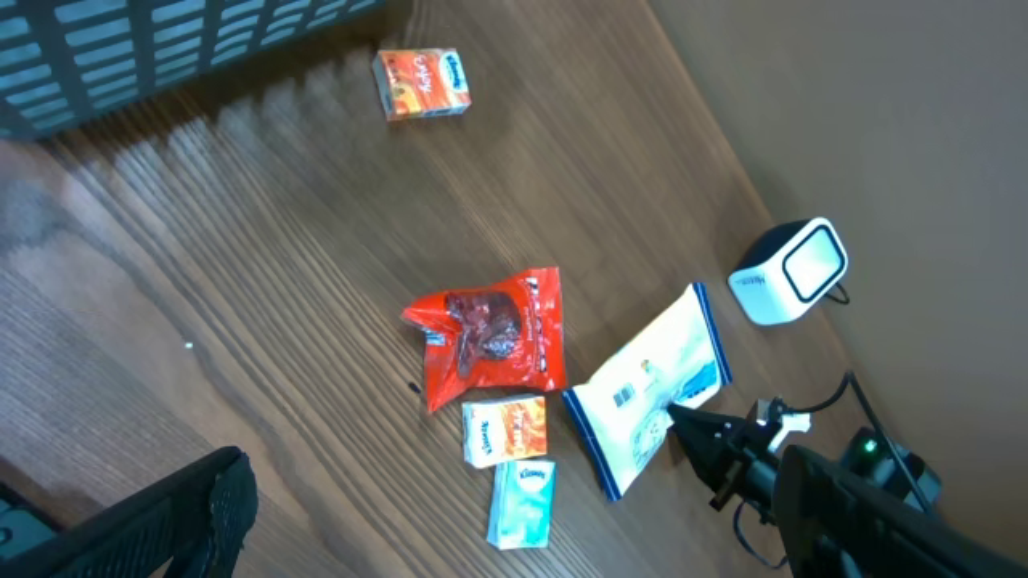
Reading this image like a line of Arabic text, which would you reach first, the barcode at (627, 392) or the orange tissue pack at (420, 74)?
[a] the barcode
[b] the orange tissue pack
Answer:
[a] the barcode
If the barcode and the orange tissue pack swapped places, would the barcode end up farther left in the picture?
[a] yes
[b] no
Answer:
[a] yes
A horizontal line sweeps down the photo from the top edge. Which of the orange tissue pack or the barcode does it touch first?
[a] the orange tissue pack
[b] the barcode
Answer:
[a] the orange tissue pack
